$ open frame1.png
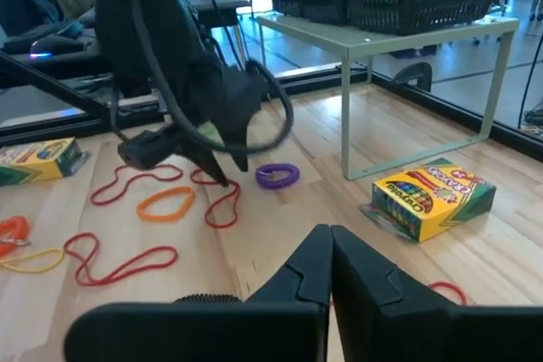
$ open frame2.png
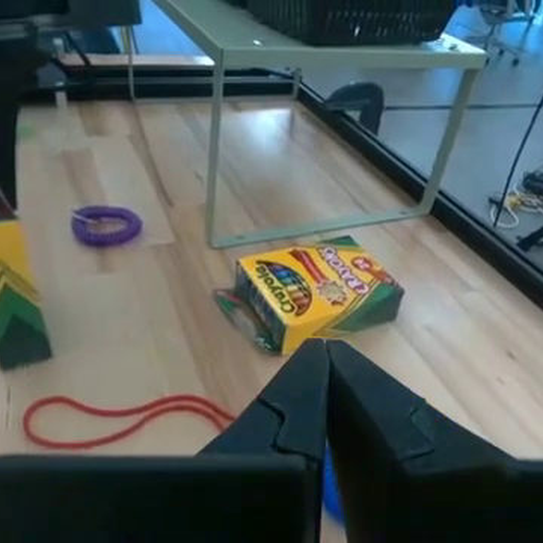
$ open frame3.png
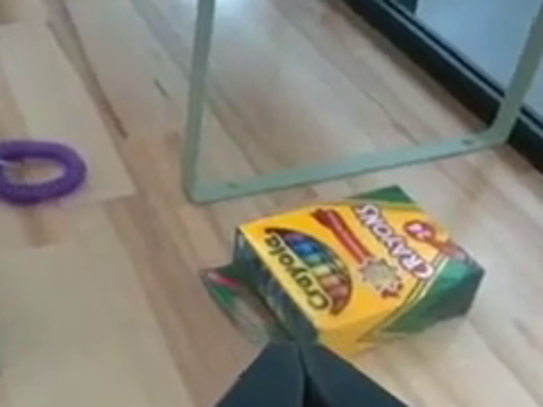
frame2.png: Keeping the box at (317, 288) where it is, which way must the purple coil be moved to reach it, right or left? right
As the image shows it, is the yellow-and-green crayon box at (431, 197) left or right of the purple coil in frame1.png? right
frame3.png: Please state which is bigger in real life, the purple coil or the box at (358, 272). box
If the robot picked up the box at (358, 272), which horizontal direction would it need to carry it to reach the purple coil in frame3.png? left
